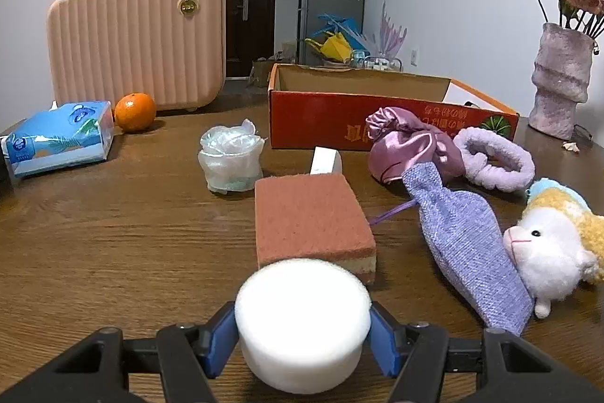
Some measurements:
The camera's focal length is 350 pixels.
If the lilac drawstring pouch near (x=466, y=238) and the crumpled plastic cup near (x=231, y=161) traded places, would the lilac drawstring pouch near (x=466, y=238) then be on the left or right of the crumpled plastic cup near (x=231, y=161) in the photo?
Left
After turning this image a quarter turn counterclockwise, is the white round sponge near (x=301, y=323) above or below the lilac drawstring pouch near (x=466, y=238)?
Below
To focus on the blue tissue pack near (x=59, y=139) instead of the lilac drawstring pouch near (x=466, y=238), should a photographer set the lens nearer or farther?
Farther
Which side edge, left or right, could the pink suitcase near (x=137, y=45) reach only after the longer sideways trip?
Right
